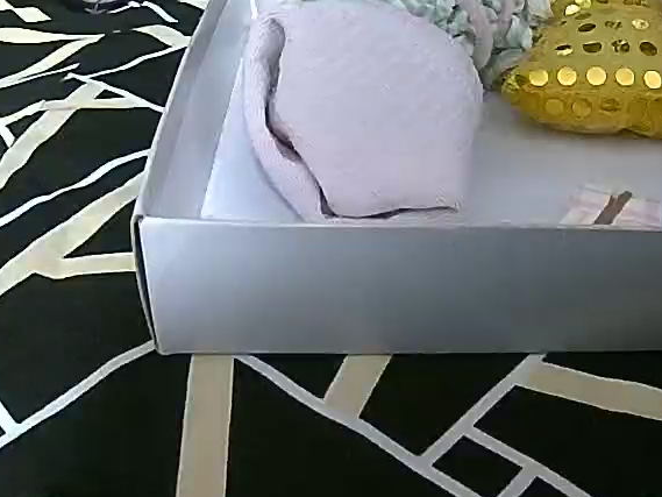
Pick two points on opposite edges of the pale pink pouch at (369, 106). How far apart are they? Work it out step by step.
Real size ≈ 6.1 cm
Endpoints: (246, 112), (482, 101)
Apparent size = √((482 − 246)² + (112 − 101)²) = 236 px
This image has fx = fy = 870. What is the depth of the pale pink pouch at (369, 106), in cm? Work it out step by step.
Distance = focal length × real size / apparent size = 870 × 6.1 / 236 = 22.5 cm
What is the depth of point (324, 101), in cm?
21.5
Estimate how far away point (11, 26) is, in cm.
37.0
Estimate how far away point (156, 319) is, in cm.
18.3
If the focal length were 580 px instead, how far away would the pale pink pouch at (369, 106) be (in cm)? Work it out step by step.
Distance = focal length × real size / apparent size = 580 × 6.1 / 236 = 15.0 cm
